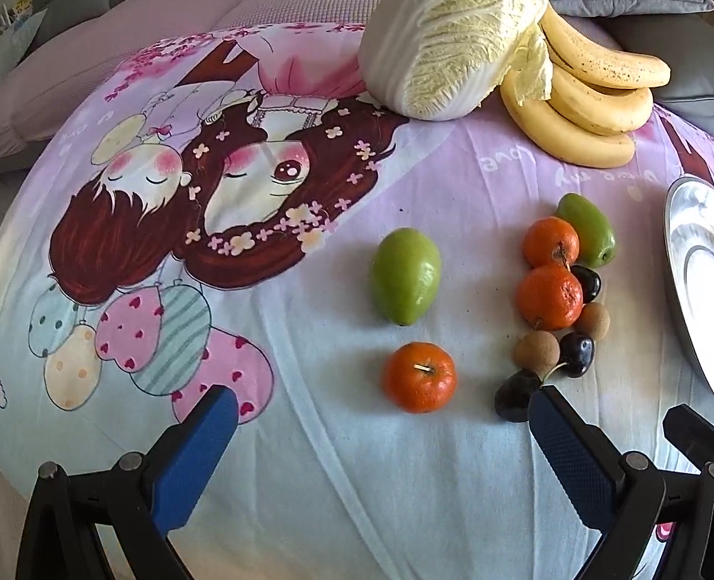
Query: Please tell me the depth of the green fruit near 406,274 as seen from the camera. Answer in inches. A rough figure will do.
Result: Estimated at 7 inches.
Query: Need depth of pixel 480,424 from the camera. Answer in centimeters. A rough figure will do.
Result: Looks like 17 centimeters.
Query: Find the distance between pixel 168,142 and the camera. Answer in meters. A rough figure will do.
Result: Approximately 0.25 meters.
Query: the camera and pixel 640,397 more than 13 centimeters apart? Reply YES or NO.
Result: YES
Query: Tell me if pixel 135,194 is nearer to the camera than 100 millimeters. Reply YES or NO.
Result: NO
